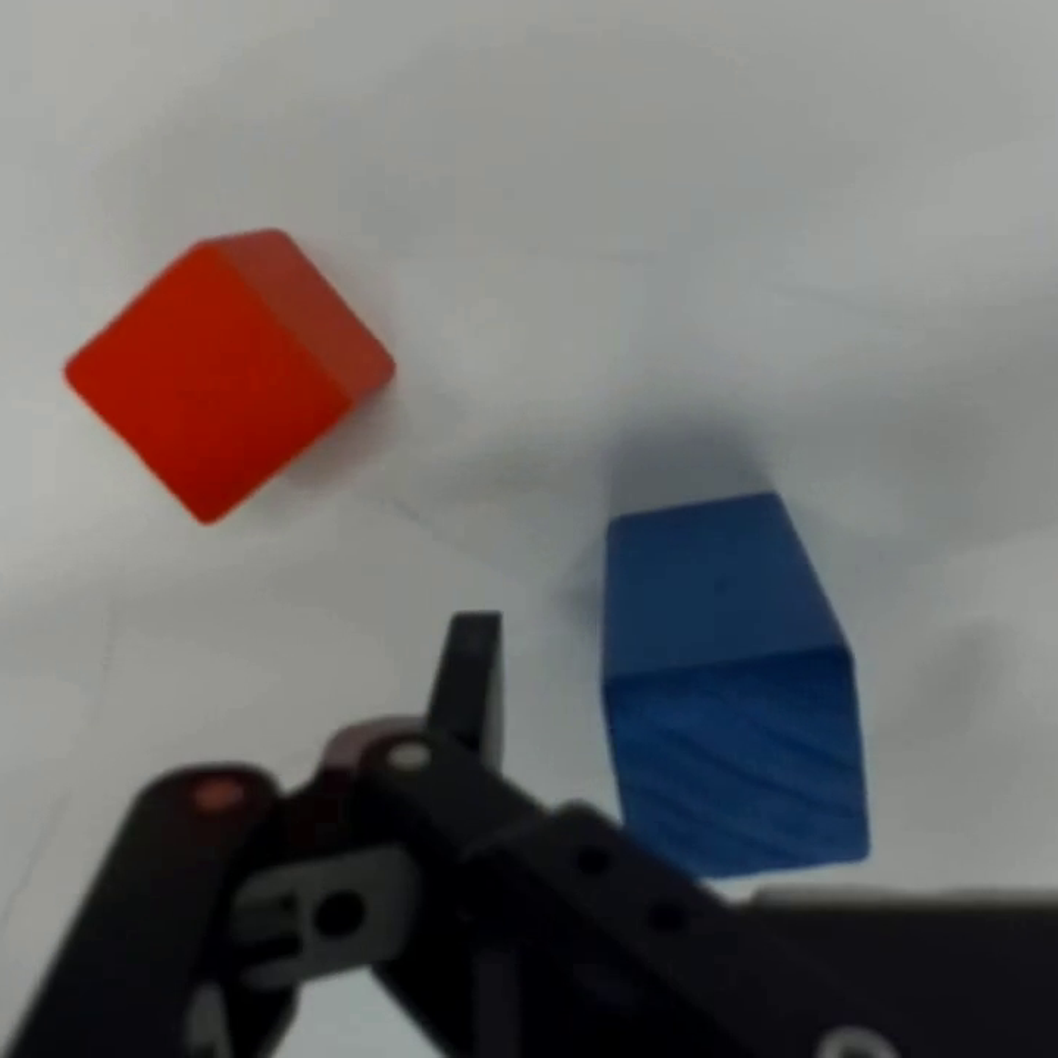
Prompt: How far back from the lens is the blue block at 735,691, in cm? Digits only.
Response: 12.3

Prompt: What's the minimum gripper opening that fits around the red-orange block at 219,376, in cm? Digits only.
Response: 3.9

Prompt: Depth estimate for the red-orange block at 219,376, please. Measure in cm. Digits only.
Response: 14.2

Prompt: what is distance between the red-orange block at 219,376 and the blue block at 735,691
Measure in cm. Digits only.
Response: 7.8

